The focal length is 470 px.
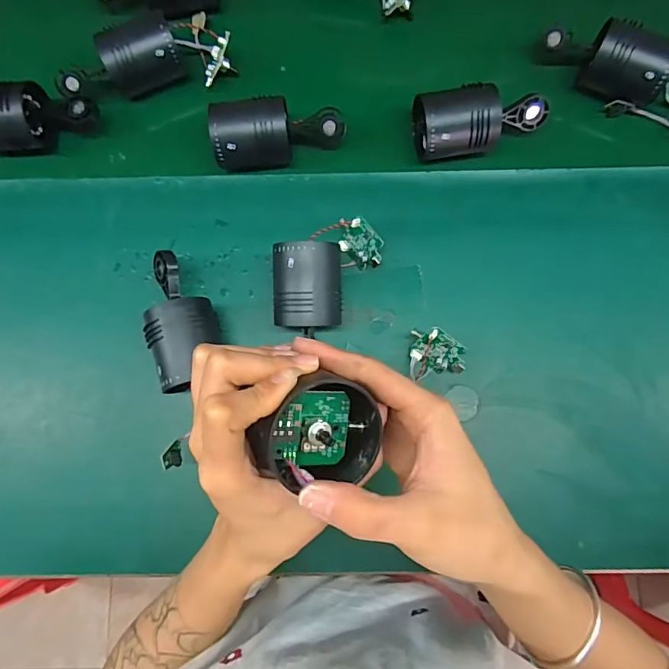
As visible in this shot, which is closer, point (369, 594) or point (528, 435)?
point (369, 594)

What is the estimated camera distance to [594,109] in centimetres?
46.1

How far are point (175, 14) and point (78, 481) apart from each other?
1.469 feet

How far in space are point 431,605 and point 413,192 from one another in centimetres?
34.3

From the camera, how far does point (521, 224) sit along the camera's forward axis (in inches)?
17.14

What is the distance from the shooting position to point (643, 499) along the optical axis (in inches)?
15.20

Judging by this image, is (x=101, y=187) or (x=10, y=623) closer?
(x=101, y=187)

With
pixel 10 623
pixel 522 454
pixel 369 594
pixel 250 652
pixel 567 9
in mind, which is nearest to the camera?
pixel 250 652

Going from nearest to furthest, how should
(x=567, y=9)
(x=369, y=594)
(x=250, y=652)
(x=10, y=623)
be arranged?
(x=250, y=652), (x=369, y=594), (x=567, y=9), (x=10, y=623)

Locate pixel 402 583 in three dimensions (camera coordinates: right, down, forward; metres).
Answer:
(0.056, 0.205, 0.391)

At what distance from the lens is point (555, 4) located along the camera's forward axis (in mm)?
478

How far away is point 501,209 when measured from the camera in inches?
17.10

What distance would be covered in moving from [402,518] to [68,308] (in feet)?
1.176

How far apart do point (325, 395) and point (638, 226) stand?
1.240 feet

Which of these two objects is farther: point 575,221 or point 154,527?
point 575,221

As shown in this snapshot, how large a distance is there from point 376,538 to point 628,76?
0.459 metres

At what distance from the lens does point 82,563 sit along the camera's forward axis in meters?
0.379

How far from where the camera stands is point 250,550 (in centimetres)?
24.4

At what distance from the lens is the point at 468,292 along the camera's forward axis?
0.426m

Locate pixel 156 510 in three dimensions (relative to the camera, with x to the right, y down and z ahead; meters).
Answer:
(-0.144, 0.142, 0.384)

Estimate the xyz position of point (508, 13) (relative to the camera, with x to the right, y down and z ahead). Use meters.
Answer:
(0.180, -0.332, 0.490)

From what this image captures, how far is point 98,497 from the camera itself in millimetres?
393

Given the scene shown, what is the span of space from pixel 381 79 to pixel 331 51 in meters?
0.060
